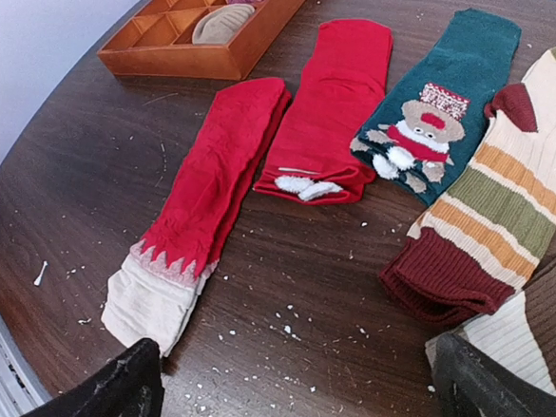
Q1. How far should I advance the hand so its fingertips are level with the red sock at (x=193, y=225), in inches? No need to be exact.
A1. Approx. 6in

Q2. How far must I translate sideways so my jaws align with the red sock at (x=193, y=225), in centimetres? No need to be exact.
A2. Left: 8cm

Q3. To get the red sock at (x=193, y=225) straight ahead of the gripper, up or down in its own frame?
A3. Down

